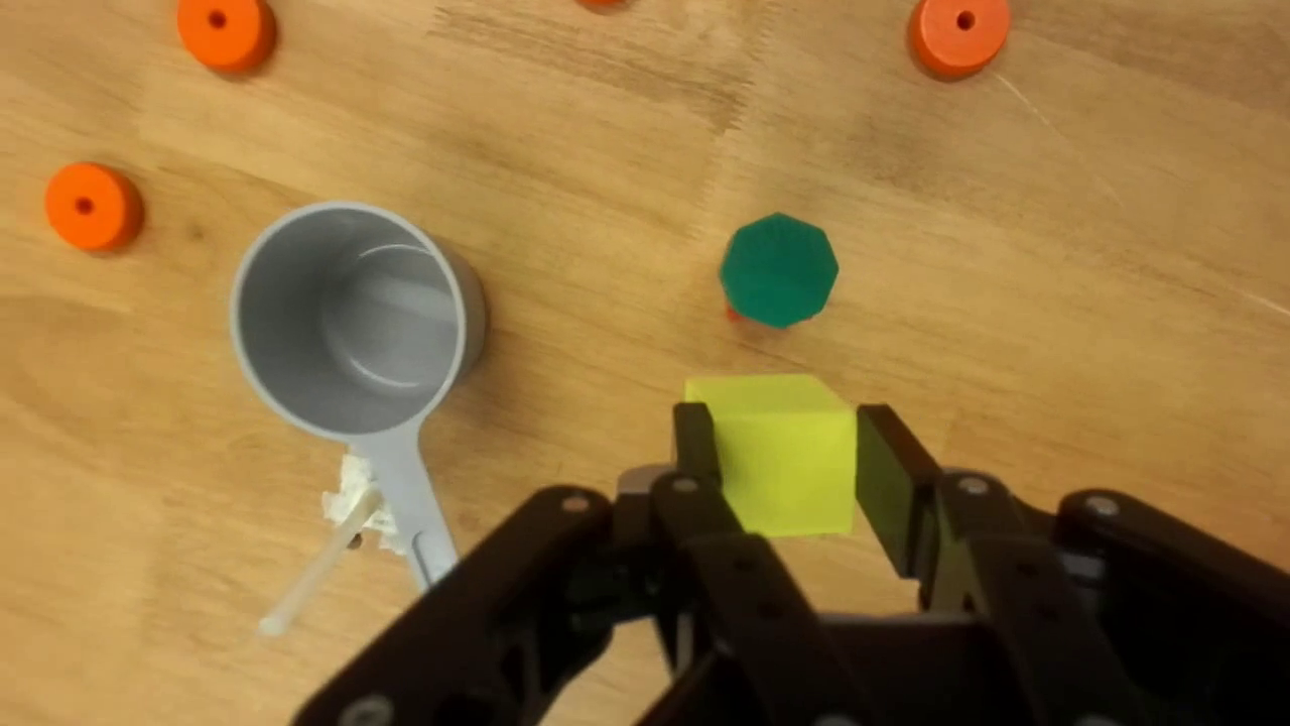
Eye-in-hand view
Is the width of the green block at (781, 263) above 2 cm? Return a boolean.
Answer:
true
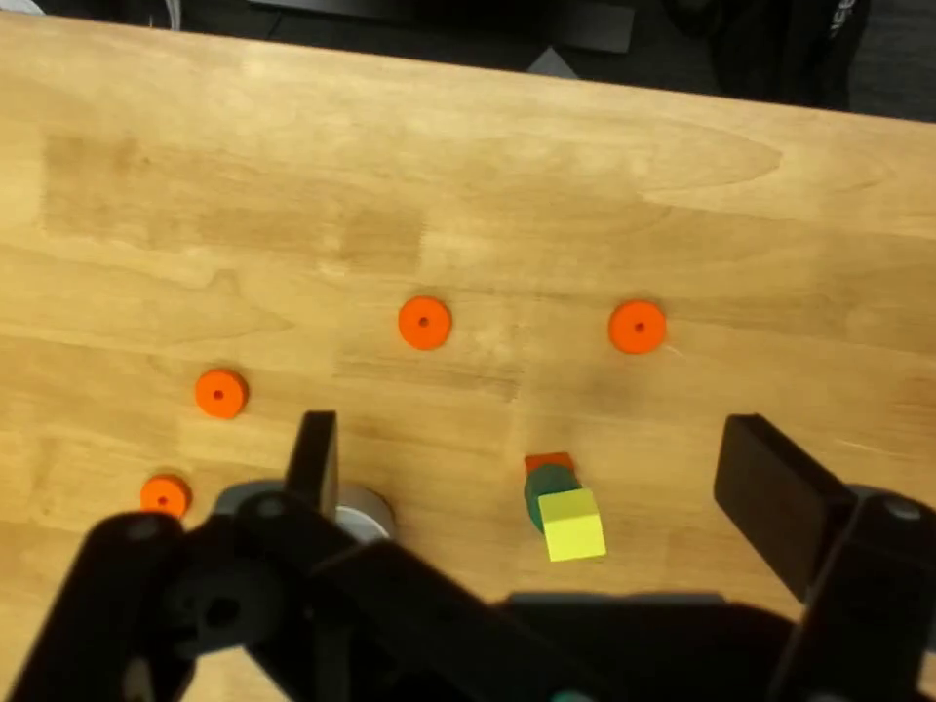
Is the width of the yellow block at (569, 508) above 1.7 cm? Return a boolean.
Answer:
true
